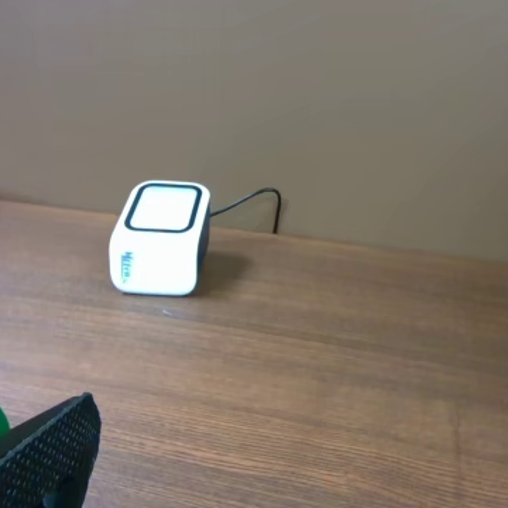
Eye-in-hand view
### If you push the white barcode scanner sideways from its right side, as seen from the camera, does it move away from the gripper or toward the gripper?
away from the gripper

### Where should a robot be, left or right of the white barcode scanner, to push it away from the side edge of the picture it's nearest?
left

